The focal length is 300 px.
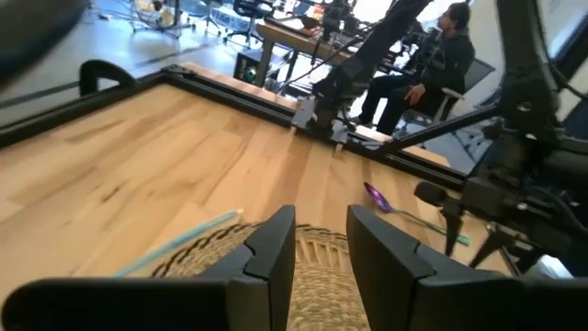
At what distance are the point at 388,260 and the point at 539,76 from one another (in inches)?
16.77

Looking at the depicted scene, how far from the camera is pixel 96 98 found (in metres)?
0.496

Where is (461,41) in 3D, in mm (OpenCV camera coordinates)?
(1142, -872, 2029)

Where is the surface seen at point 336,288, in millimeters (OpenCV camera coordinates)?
(47, 136, 338)

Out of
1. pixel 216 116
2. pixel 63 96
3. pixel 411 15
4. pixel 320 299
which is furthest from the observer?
pixel 63 96

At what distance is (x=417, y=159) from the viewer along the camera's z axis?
2.287ft

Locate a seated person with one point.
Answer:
(432, 55)

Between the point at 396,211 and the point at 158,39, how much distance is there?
13.113 ft

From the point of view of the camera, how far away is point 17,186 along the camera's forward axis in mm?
325

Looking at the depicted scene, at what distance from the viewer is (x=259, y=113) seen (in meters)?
0.665

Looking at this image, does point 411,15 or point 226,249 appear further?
point 411,15

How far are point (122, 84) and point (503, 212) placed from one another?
0.657 m

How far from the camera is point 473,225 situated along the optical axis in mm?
560

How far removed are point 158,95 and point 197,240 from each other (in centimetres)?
39.4

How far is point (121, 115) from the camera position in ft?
1.659

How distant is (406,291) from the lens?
62 millimetres

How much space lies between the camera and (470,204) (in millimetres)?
377

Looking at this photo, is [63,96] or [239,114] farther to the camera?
[63,96]
